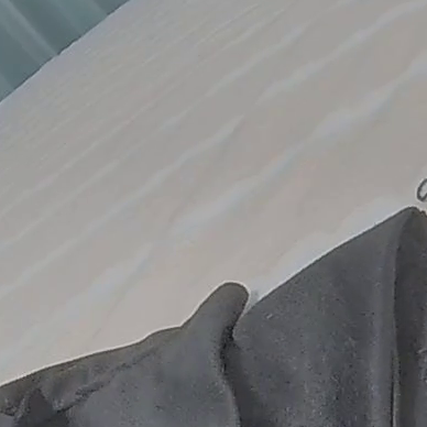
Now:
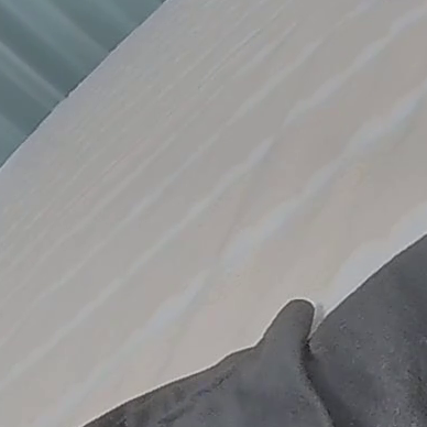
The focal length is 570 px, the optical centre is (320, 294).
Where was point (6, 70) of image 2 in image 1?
[2, 20]
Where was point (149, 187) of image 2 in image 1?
[115, 152]
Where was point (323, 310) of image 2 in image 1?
[254, 298]
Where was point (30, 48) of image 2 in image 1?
[29, 1]
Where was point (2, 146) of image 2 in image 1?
out of view
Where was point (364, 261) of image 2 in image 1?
[308, 251]
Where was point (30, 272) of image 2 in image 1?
out of view
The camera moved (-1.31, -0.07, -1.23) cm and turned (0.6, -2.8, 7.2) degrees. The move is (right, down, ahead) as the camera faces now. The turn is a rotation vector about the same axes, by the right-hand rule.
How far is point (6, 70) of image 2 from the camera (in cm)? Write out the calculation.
Same point in image 1: (2, 20)
Lens distortion: too large to triangulate
Depth by eye ~ 145.3 cm
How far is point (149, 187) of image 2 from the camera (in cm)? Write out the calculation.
Same point in image 1: (115, 152)
Lens distortion: too large to triangulate
Depth by eye ~ 43.6 cm
